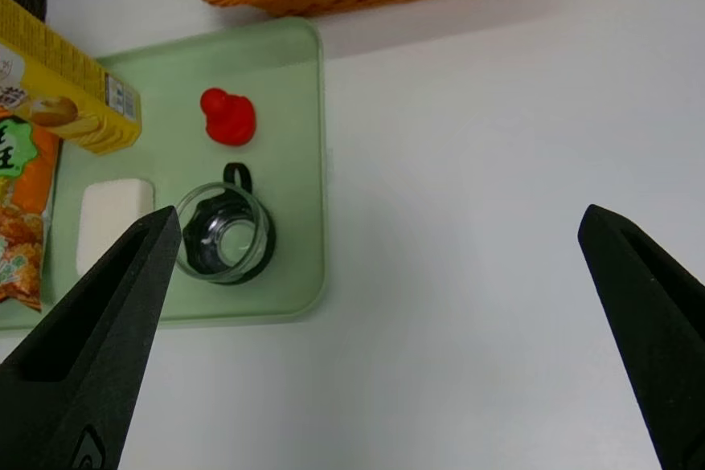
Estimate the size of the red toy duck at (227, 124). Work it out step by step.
Actual size ~ 4.2 cm
Endpoints: (227, 93), (227, 145)
Apparent size = 145 - 93 = 52 px
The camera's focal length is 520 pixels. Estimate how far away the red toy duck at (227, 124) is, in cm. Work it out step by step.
Distance = focal length * actual size / apparent size = 520 * 4.2 / 52 = 42.0 cm
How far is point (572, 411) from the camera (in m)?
0.35
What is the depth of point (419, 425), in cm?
37.0
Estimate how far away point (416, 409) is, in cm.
37.3
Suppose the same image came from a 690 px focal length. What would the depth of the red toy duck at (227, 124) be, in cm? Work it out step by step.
Distance = focal length * actual size / apparent size = 690 * 4.2 / 52 = 55.7 cm
